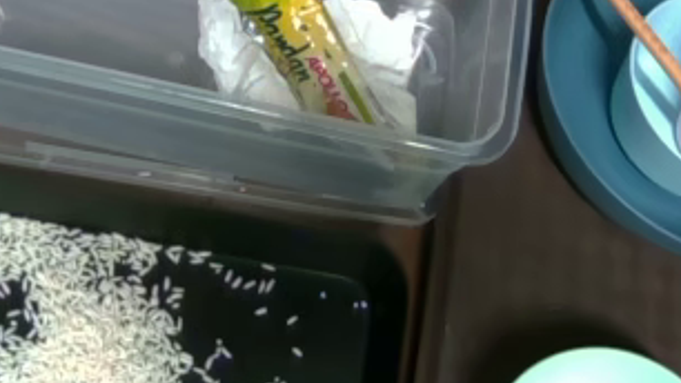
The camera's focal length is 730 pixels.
Has pixel (141, 85) got more than 9 in of space between it and the camera? (yes/no)

Yes.

Checking: how far is pixel (593, 63) from my camera right now in inches?

16.7 in.

Depth of pixel (515, 103) from the viewer in inches?

11.6 in.

So how far away from us is pixel (268, 67) in this picture in inches?

13.8 in.

What's the straight distance from pixel (268, 67) over to pixel (141, 85) in inches?

3.5 in.

need distance pixel (610, 190) to pixel (147, 7)
Measure in inches.

10.4 in.

